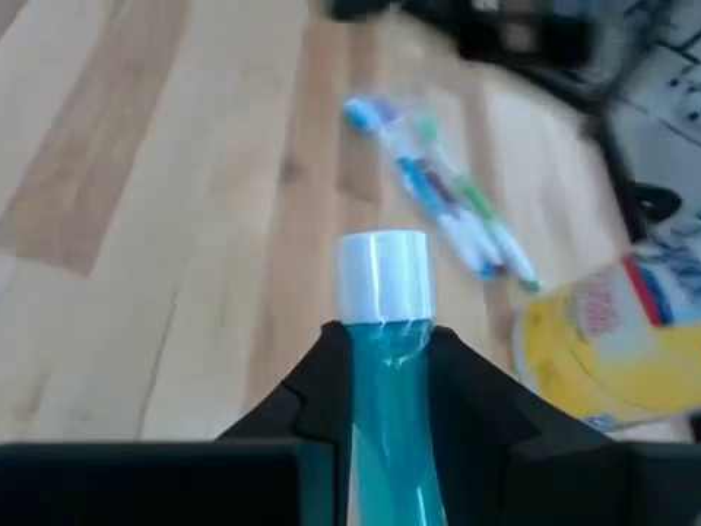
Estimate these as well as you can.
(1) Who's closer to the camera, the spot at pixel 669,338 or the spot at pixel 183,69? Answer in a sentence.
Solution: Measured from the camera, the closer of the spot at pixel 669,338 and the spot at pixel 183,69 is the spot at pixel 669,338.
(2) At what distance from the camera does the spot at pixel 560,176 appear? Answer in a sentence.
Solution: The distance from the camera to the spot at pixel 560,176 comes out to 20.5 inches.
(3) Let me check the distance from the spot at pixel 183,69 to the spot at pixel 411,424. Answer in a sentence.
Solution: A straight line from the spot at pixel 183,69 to the spot at pixel 411,424 would be 12.4 inches long.
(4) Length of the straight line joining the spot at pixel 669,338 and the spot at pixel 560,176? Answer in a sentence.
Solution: The spot at pixel 560,176 lies at a distance from the spot at pixel 669,338 of about 11.8 inches.
